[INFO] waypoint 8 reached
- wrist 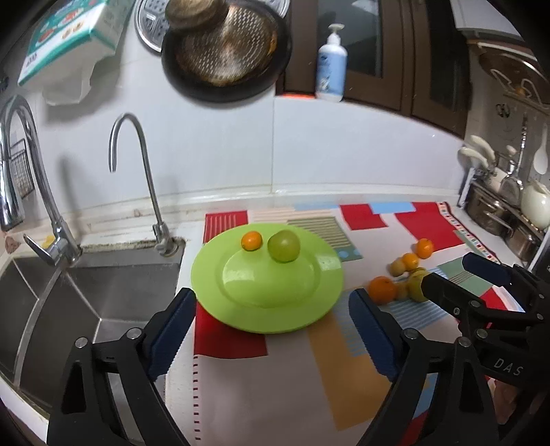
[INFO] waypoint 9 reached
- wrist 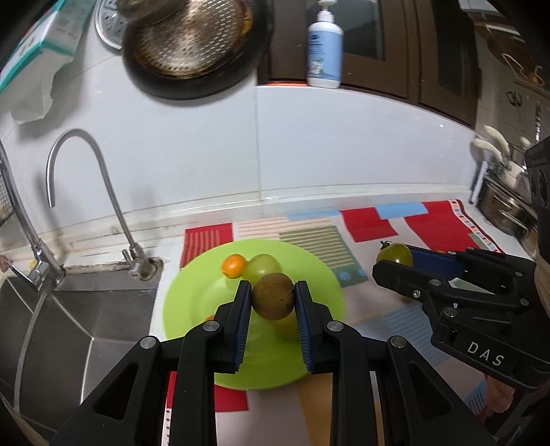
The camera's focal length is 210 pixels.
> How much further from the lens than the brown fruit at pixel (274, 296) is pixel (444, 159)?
11.4 inches
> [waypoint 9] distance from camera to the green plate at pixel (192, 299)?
9.8 inches
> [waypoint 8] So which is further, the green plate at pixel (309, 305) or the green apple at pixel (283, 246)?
the green apple
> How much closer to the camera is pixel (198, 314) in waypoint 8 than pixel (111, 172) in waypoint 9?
2.1 inches
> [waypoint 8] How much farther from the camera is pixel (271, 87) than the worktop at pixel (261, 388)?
5.9 inches
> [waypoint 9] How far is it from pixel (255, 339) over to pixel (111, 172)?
14.4 inches
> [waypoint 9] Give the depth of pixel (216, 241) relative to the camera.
13.5 inches
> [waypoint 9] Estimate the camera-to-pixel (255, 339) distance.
8.3 inches
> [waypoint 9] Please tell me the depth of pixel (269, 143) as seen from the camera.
12.8 inches
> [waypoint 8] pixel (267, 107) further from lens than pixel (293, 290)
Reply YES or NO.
YES
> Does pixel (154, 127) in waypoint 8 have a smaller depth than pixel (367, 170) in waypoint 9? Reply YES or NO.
YES
